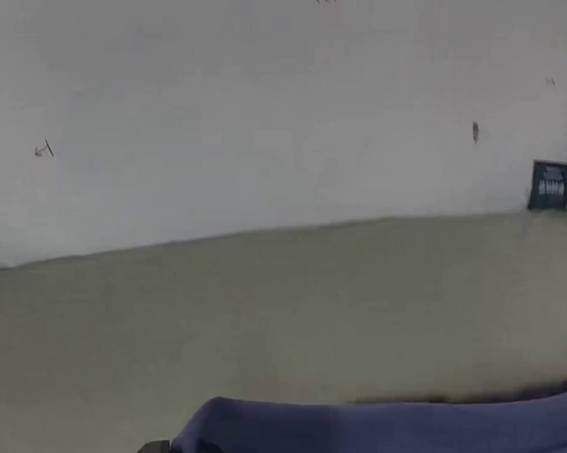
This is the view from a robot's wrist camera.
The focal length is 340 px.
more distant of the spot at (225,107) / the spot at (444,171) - The spot at (444,171).
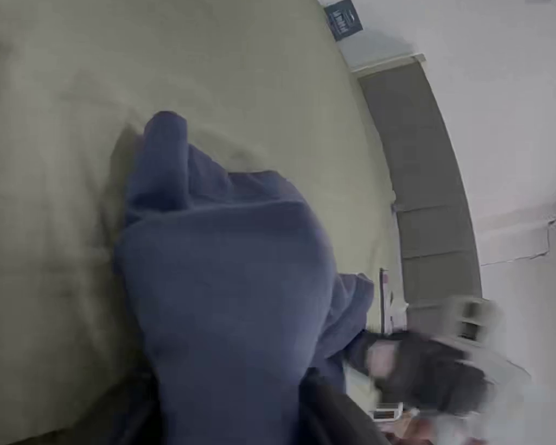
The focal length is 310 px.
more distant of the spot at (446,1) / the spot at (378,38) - The spot at (378,38).
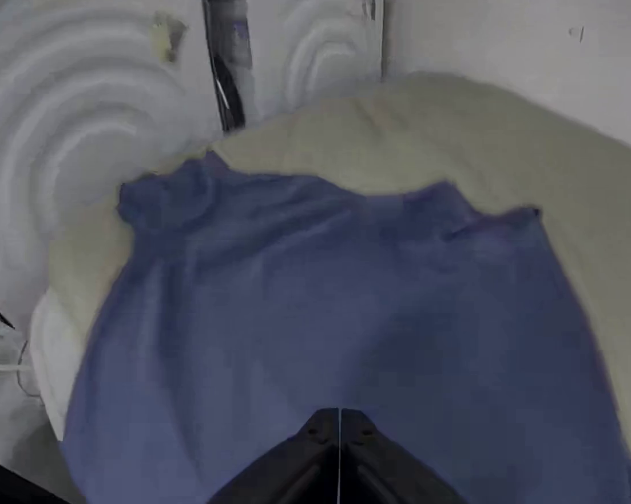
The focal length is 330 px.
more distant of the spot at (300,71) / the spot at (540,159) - The spot at (300,71).
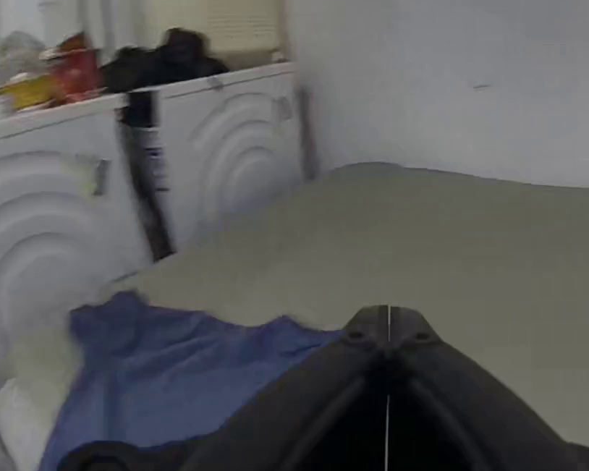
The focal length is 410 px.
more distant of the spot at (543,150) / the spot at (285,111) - The spot at (285,111).
